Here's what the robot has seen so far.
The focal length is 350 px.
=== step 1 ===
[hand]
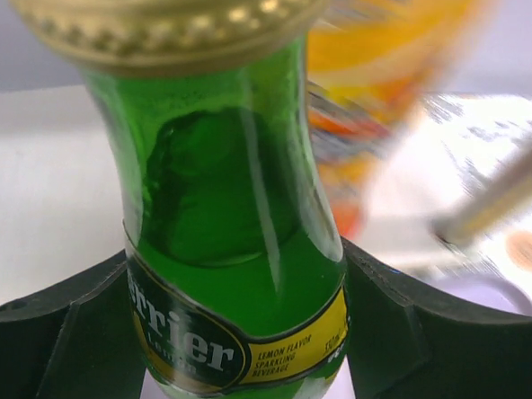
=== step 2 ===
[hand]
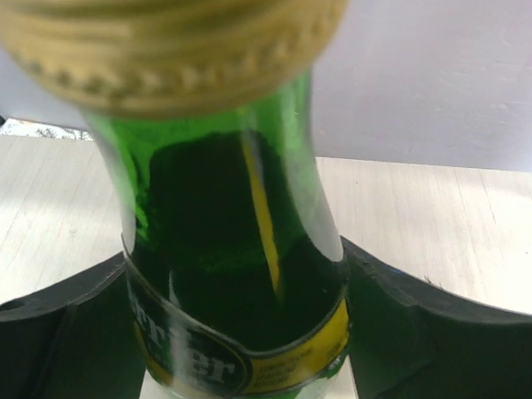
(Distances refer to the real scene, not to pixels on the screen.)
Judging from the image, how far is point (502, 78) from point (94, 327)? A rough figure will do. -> About 250 millimetres
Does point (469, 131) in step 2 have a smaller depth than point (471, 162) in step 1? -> Yes
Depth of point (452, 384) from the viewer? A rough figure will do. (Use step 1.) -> About 64 millimetres
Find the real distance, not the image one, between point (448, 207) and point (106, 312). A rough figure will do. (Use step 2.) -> About 207 millimetres
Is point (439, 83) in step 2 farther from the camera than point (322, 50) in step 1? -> Yes
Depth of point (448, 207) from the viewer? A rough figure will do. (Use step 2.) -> About 224 millimetres
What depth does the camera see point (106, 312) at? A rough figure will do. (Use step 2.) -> About 90 millimetres
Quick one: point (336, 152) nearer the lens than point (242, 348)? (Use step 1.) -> No
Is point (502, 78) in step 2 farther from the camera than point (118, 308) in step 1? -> Yes
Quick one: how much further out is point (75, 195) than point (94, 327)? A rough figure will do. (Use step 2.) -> About 136 millimetres
